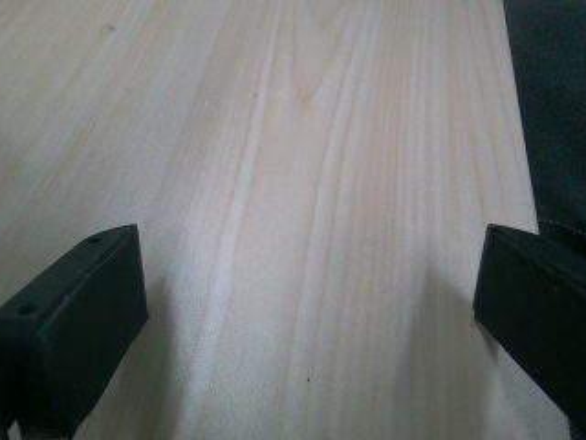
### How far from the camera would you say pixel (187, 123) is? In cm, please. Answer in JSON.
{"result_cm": 13.1}

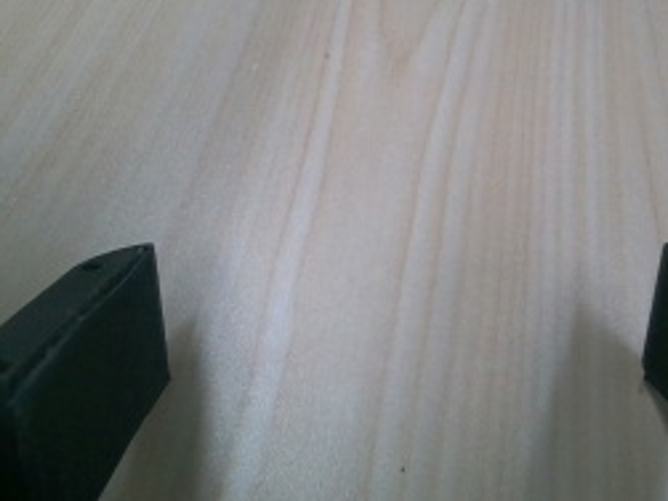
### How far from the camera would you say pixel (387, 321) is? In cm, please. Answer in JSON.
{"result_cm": 10.8}

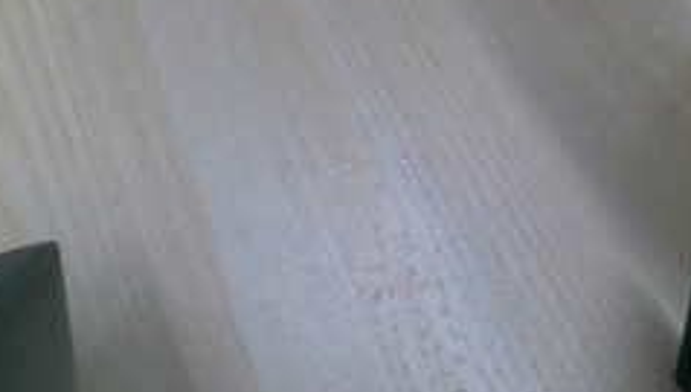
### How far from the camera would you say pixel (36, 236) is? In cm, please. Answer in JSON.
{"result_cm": 10.6}

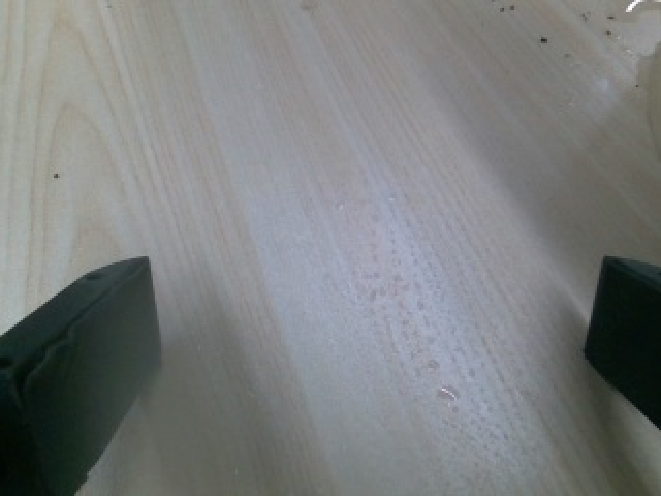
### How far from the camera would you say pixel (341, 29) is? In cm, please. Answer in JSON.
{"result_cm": 14.5}

